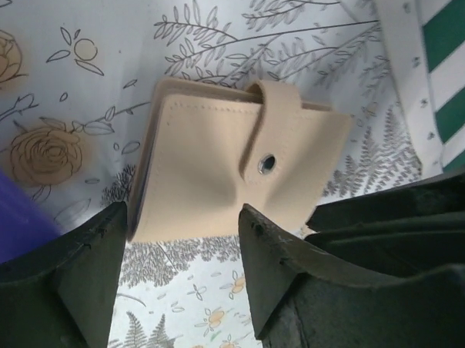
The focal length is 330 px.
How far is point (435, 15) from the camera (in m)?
0.17
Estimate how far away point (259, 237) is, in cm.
10.8
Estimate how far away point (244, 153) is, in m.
0.14
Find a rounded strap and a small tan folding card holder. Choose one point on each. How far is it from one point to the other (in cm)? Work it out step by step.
Rounded strap: pixel (282, 98), depth ≈ 13.8 cm
Small tan folding card holder: pixel (243, 147), depth ≈ 14.2 cm
Gap in the image plane ≈ 2.5 cm
Depth gap = 14.2 − 13.8 = 0.4 cm
Total distance = √(gap in the image plane² + depth gap²) = √(2.5² + 0.4²) = 2.5 cm
